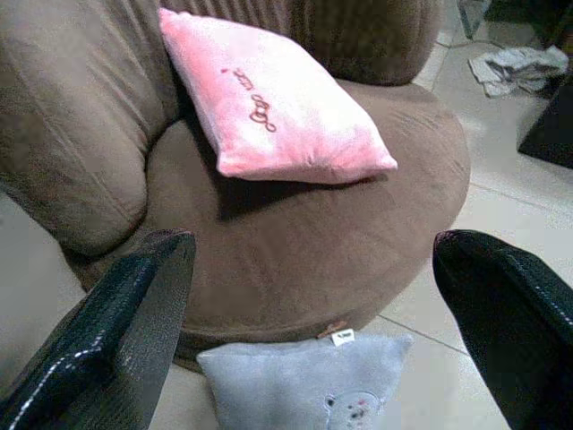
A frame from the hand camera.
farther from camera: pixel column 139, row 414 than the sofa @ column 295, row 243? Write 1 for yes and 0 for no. 0
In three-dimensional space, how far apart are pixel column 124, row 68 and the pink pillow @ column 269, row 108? ~265 mm
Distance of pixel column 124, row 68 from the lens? ~548 mm
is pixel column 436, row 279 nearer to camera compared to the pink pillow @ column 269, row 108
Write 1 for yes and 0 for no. 1
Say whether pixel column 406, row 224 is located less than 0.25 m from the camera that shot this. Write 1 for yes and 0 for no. 0
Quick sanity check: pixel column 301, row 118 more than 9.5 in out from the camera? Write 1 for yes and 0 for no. 1
